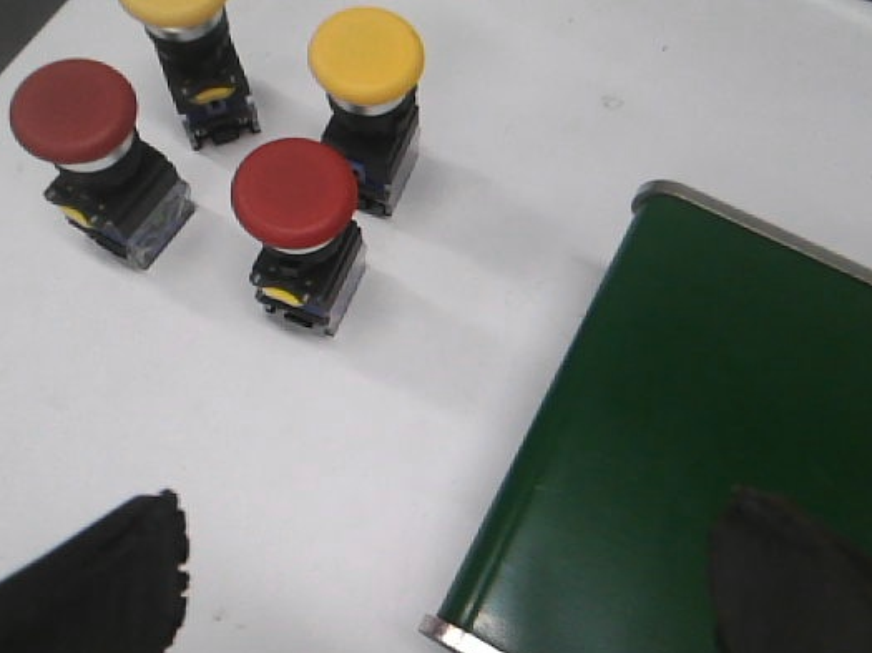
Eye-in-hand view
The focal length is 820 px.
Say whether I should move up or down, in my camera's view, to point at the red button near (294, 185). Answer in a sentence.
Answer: In the camera picture, the jaws need to travel toward the red button near (294, 185) by going up.
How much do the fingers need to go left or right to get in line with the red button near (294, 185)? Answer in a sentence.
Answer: The TCP must translate sideways to align with the red button near (294, 185), by 4.5cm to the left.
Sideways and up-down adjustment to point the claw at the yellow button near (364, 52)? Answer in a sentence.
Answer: You point straight at the yellow button near (364, 52) after moving 2.6cm to the left and 7.3cm up.
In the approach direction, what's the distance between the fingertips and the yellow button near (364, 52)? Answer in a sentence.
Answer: The remaining forward travel before the fingers are even with the yellow button near (364, 52) is 18.8cm.
